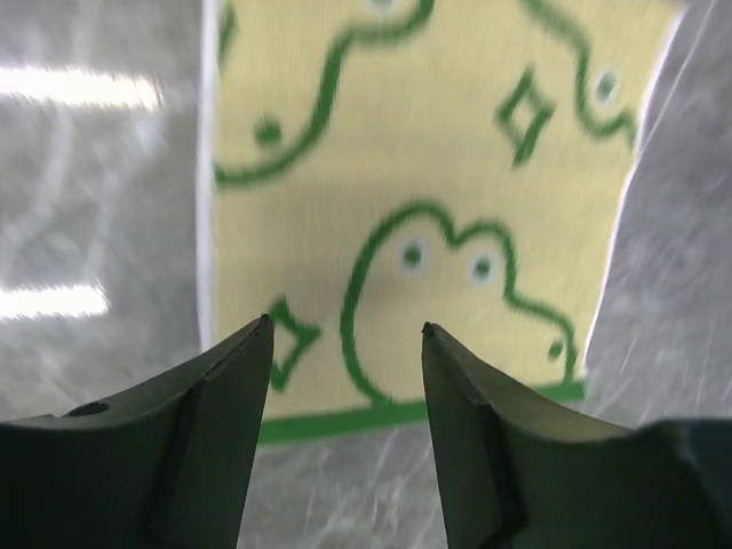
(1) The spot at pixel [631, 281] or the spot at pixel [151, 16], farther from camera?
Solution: the spot at pixel [631, 281]
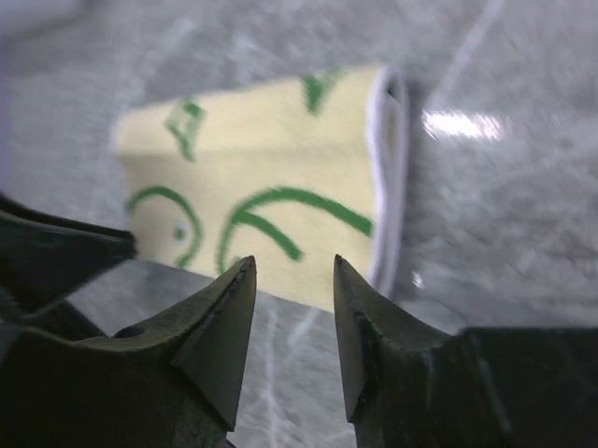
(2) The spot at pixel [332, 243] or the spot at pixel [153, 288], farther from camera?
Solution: the spot at pixel [153, 288]
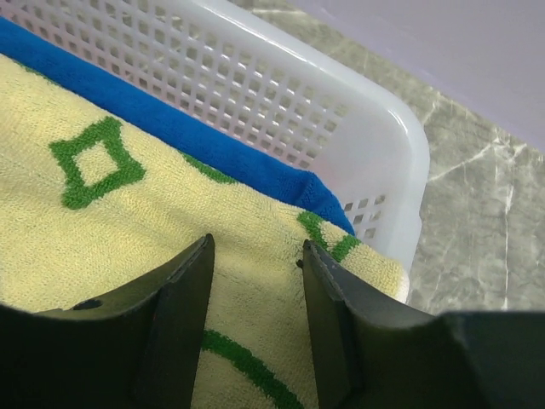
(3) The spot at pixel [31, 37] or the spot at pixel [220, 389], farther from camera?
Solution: the spot at pixel [31, 37]
